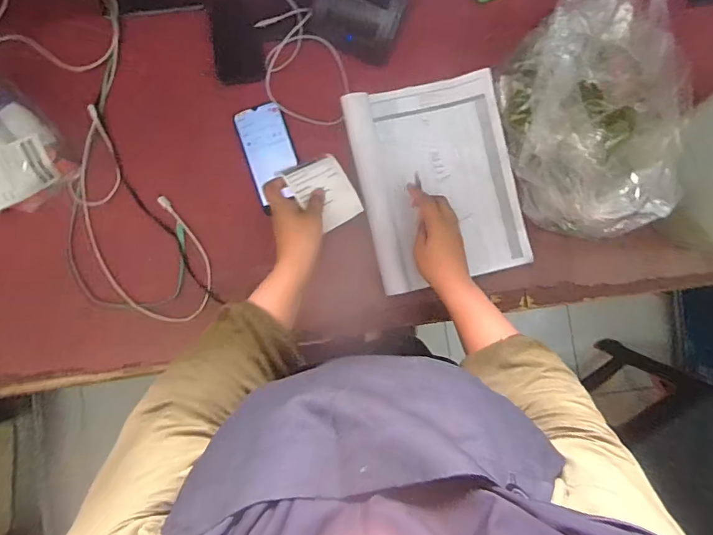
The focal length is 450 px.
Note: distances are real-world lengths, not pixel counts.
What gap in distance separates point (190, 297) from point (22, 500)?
1165 mm

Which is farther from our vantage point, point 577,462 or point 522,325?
point 522,325

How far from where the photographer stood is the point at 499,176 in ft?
2.24

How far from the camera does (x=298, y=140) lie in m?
0.69

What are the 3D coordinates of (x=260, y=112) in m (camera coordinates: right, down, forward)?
(-0.146, -0.236, 0.688)

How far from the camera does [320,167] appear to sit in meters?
0.62

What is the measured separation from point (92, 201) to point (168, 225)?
0.13m

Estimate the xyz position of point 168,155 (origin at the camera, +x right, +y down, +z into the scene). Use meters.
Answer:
(-0.294, -0.175, 0.710)

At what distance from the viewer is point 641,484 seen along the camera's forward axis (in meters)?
0.38

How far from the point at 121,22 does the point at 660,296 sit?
1.50 metres

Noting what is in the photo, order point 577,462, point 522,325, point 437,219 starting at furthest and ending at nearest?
point 522,325
point 437,219
point 577,462

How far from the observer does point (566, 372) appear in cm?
47.9

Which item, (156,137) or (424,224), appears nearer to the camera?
(424,224)

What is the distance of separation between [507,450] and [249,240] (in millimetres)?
498

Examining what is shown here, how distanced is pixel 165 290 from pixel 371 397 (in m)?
0.46

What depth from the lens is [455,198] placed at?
682 millimetres

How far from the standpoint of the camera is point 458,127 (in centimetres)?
67.7

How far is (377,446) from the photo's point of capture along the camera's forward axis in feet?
0.97

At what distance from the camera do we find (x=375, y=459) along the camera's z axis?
0.958 ft

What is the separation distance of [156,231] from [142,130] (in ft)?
0.53

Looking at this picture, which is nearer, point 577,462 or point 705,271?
point 577,462

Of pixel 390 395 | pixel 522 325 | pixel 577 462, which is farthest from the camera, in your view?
pixel 522 325

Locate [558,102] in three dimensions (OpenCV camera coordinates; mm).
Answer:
(266, -217, 596)
